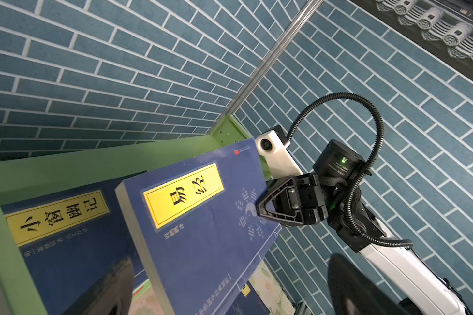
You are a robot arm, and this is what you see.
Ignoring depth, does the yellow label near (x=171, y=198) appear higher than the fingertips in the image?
Yes.
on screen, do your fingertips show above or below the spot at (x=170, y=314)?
Above.
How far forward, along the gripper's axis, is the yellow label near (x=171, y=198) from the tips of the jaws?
Approximately 9.1 cm.
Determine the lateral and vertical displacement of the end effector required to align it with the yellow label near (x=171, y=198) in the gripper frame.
Left: 4.9 cm, down: 4.5 cm.
